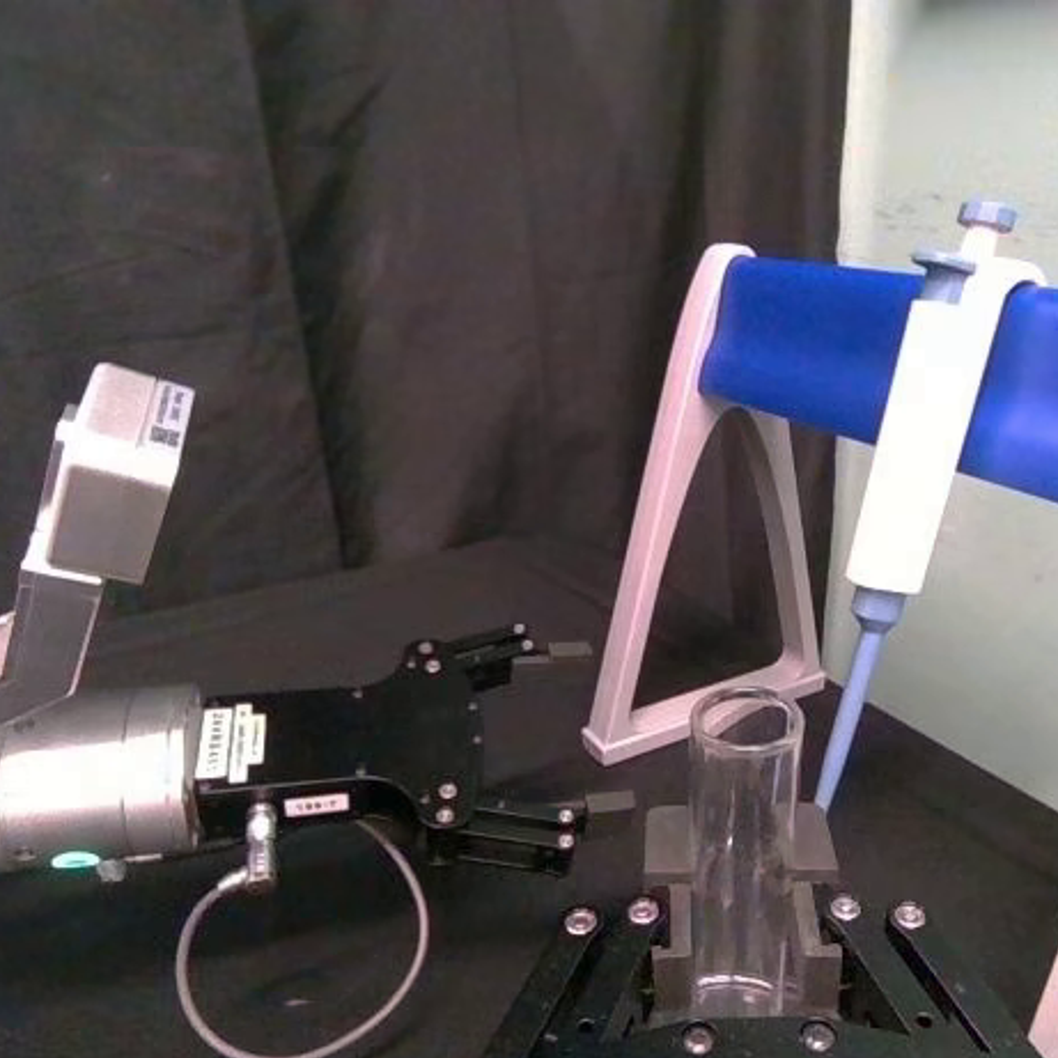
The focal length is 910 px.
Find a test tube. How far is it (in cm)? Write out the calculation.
Location: (747, 728)
Endpoints: (695, 850), (791, 853)
Size in pixels = √((791 - 695)² + (853 - 850)²) = 96 px
Physical size ≈ 1.5 cm
Distance = focal length · physical size / size in pixels = 910 · 1.5 / 96 = 14.2 cm
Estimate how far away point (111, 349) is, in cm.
59.3
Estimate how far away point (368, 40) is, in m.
0.628
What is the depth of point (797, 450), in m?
0.877
